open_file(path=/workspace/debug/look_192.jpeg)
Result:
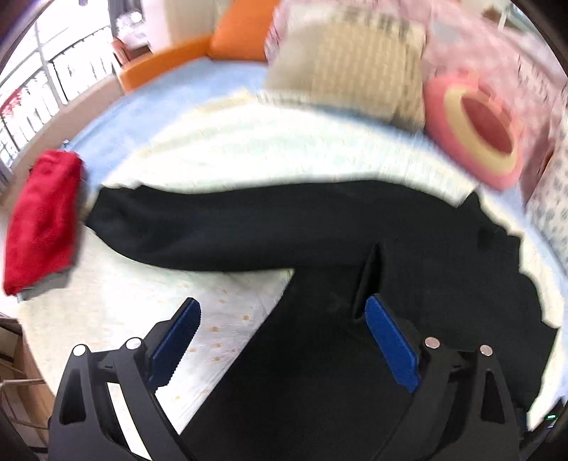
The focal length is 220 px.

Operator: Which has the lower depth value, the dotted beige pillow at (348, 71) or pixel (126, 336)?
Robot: Pixel (126, 336)
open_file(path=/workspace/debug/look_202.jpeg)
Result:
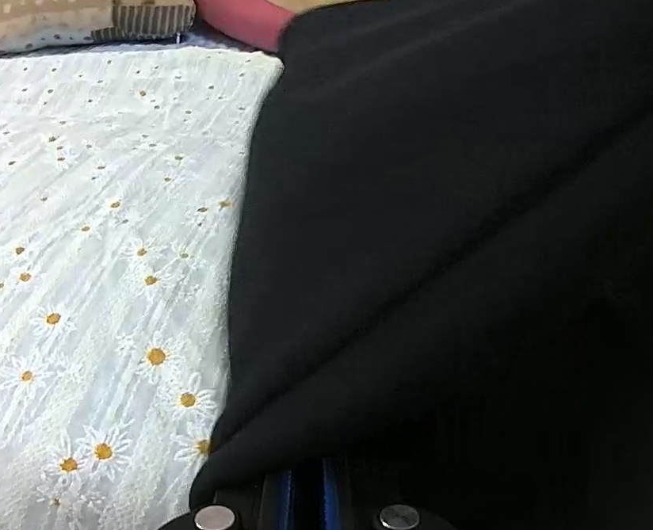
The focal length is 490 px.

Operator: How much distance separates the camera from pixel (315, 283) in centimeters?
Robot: Approximately 11 cm
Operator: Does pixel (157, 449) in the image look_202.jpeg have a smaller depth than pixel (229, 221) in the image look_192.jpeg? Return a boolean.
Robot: True
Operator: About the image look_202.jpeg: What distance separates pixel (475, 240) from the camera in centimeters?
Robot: Approximately 9 cm
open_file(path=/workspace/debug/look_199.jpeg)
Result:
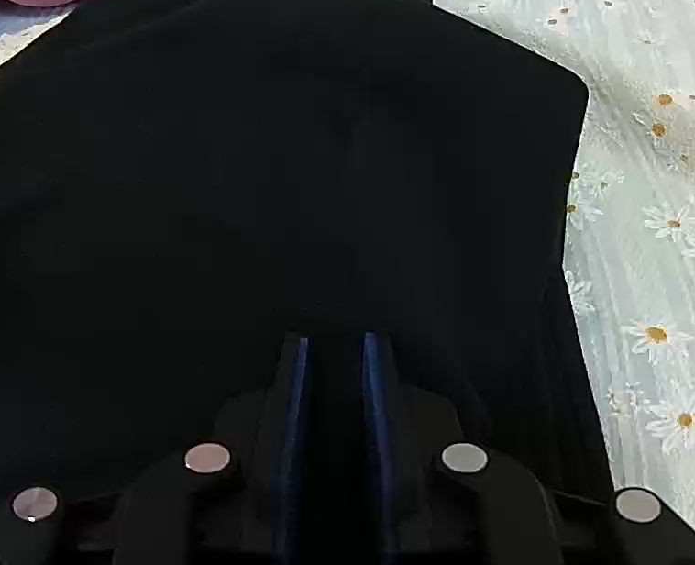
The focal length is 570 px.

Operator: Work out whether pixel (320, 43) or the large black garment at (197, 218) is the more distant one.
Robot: Pixel (320, 43)
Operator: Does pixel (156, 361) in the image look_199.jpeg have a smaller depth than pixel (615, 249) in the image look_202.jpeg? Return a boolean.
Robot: False
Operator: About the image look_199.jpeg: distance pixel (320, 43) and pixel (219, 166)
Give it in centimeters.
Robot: Approximately 5 cm
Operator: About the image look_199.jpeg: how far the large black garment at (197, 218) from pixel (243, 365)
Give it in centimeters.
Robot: Approximately 4 cm
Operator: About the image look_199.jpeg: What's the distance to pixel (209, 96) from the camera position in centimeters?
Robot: Approximately 16 cm
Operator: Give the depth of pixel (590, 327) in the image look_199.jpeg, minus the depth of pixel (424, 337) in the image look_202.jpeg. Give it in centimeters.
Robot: 5 cm
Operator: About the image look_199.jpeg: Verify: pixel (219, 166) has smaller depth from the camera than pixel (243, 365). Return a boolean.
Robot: False
